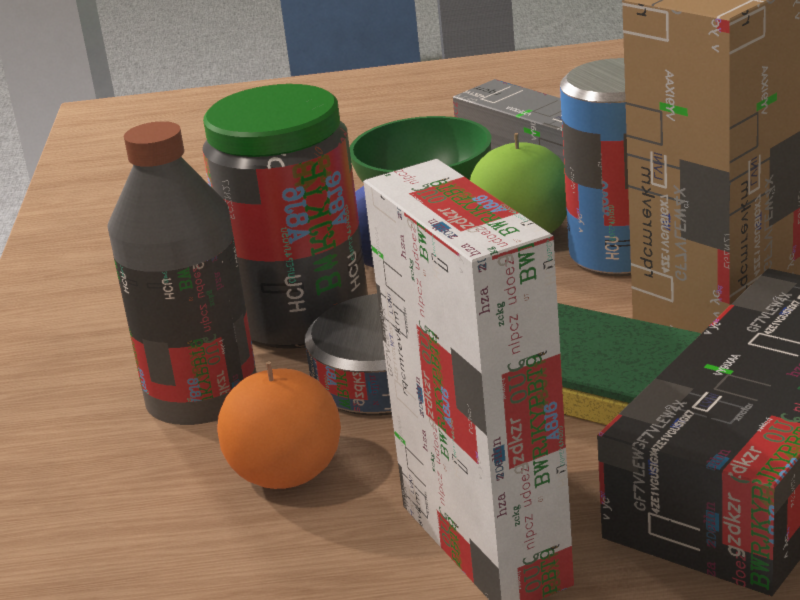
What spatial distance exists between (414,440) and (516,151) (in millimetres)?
317

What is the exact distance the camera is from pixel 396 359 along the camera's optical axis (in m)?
0.71

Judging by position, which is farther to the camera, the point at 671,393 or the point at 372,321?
the point at 372,321

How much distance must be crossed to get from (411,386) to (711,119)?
0.736 ft

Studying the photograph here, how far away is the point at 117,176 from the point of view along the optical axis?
1.18 m

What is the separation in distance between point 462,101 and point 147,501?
466mm

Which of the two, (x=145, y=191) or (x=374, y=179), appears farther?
(x=145, y=191)

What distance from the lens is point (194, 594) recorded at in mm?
722

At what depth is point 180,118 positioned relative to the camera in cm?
127.7

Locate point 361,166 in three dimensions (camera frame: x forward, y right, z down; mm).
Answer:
(1052, -26, -92)

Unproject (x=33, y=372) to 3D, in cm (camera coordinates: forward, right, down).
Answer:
(92.5, -22.1, 4.4)

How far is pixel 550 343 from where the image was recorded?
636 mm

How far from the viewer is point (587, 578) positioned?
70.4 cm

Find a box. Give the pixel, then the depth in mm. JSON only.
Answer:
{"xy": [474, 377], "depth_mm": 634}

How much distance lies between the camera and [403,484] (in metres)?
0.76

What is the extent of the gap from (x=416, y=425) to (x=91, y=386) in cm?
26.8

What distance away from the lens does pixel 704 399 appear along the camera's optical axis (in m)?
0.71

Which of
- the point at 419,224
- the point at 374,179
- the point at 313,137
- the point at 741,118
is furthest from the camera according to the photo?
the point at 313,137
